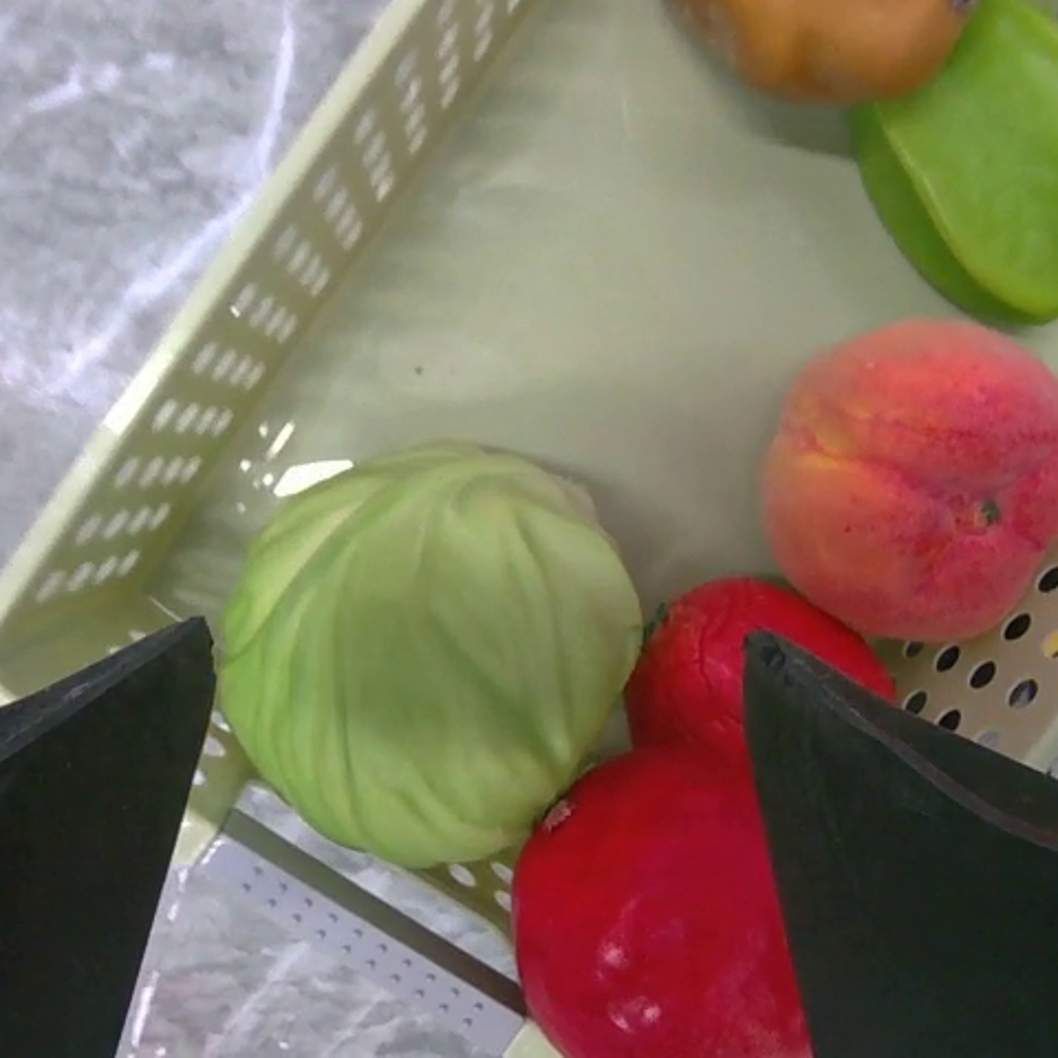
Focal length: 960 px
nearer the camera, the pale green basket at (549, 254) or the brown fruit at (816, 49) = The brown fruit.
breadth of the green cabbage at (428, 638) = 8.6 cm.
